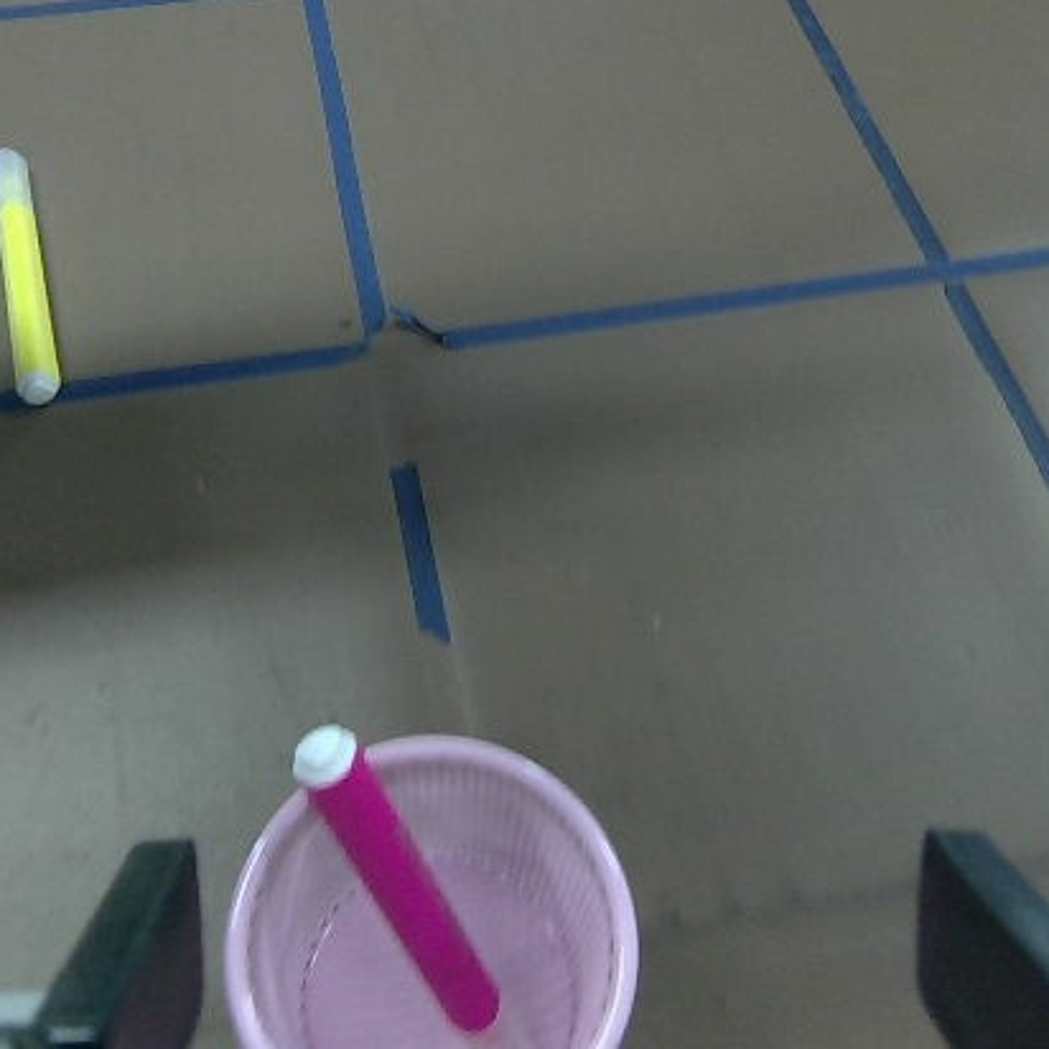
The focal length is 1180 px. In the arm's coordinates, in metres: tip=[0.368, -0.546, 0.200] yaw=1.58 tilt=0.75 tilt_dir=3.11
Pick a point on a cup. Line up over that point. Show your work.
Cup: pixel (260, 900)
Going straight down, the gripper lands: below the image
Gap right in the image ~ -0.055 m
Gap up in the image ~ 0.028 m
Image right, in the arm's axes = (cos(yaw), sin(yaw)) = (cos(1.58), sin(1.58)) = (-0.009, 1.000)
Image up, in the arm's axes = (-sin(yaw), cos(yaw)) = (-1.000, -0.009)
Move = gap right * image right + gap up * image up = -0.055 * (-0.009, 1.000) + 0.028 * (-1.000, -0.009) = (-0.028, -0.055) m
New position = tip + move = (0.368, -0.546) + (-0.028, -0.055) = (0.340, -0.601) m
Length of the move = sqrt((-0.028)**2 + (-0.055)**2) = 0.062 m
Already lined up (within 0.02 m)? 0.062 >= 0.02, so no
